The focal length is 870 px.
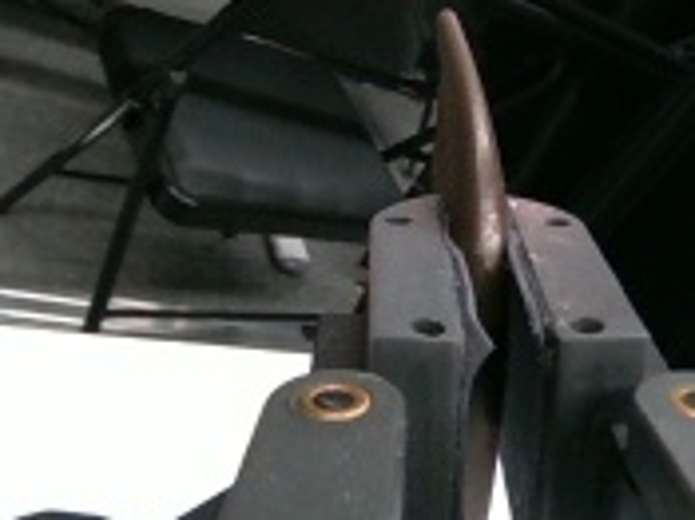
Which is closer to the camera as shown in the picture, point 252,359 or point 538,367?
point 538,367

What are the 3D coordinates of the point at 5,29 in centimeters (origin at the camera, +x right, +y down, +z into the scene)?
(-70.5, -47.8, 185.3)

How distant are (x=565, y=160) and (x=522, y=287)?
142.0 cm

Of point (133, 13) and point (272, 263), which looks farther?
point (272, 263)

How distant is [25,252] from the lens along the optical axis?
1420 mm

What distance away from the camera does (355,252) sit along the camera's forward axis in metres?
1.843

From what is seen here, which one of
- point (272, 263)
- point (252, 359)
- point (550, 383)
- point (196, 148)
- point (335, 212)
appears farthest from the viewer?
point (272, 263)

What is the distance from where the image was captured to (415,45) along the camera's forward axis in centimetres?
102.8

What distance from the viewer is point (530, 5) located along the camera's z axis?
3.006 ft

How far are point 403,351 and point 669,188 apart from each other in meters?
1.435

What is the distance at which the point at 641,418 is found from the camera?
0.238ft

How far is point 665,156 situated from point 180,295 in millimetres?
837

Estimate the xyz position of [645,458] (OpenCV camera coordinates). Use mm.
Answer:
(26, 17, 72)

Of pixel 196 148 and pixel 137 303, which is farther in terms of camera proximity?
pixel 137 303

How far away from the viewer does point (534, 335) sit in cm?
8.7

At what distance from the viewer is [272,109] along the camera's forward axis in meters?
1.213

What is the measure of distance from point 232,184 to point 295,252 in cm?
62.4

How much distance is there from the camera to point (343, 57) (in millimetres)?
996

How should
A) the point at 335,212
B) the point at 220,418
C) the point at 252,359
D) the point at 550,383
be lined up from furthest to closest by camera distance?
the point at 335,212 → the point at 252,359 → the point at 220,418 → the point at 550,383

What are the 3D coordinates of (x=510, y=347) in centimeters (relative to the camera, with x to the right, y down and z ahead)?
(1.9, 1.0, 9.8)

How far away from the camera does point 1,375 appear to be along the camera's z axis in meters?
0.431

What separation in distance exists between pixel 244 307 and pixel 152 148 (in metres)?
0.568

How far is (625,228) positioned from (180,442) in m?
1.179
